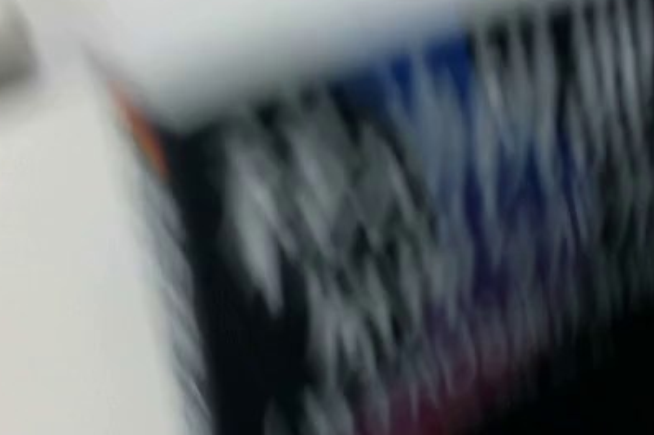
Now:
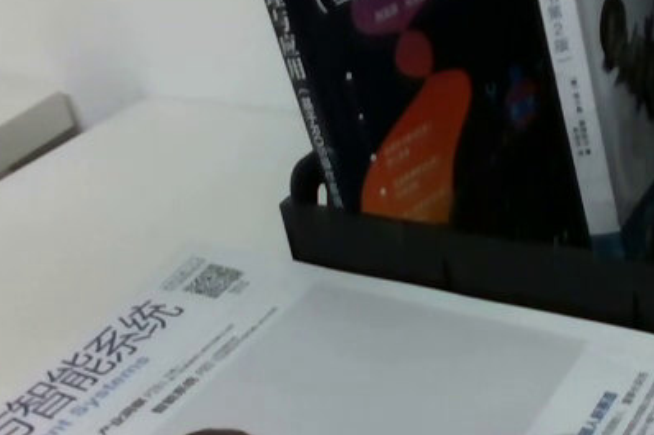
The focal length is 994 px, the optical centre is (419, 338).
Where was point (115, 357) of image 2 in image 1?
out of view
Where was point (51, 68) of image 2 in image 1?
[26, 4]
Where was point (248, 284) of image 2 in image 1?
out of view
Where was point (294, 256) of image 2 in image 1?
out of view
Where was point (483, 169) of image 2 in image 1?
out of view
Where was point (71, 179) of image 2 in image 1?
out of view
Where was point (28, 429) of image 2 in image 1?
out of view
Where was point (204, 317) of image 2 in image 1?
out of view
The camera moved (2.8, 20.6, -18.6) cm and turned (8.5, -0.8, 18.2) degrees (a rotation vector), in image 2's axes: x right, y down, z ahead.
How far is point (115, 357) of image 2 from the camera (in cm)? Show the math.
In image 1: out of view, so can't triangulate
Estimated depth ≈ 41.8 cm
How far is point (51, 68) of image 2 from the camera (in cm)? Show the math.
In image 1: (26, 4)
Lens distortion: small
With the camera's turn undone = (26, 4) rotated by (-8.5, 0.8, -18.2) degrees = (-6, 291)
Disparity in y = 291 - 68 = 223 px
Pixels from centre = 291 - 338 = -47 px
Depth = (focal length * move down - pixels from centre * move ahead) / disparity = (994 * 20.6 - (-47) * (-18.6)) / 223 = (20476.4 - 874.2) / 223 = 19602.2 / 223 = 87.9 cm
